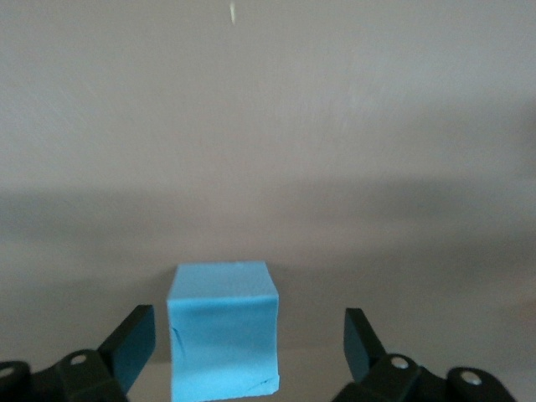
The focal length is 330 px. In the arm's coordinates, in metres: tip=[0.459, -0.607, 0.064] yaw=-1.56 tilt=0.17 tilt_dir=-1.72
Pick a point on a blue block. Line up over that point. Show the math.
Blue block: pixel (222, 303)
Where the gripper would land: (249, 324)
Offset right in the picture ≈ -0.014 m
Offset up in the picture ≈ 0.012 m
Picture right, in the arm's axes = (cos(yaw), sin(yaw)) = (cos(-1.56), sin(-1.56)) = (0.011, -1.000)
Picture up, in the arm's axes = (-sin(yaw), cos(yaw)) = (1.000, 0.011)
Move = offset right × picture right + offset up × picture up = -0.014 × (0.011, -1.000) + 0.012 × (1.000, 0.011) = (0.012, 0.014) m
Target = tip + move = (0.459, -0.607) + (0.012, 0.014) = (0.471, -0.593) m
Distance to move = √(0.012² + 0.014²) = 0.018 m
Lined up already (within 0.02 m)? 0.018 < 0.02, so yes
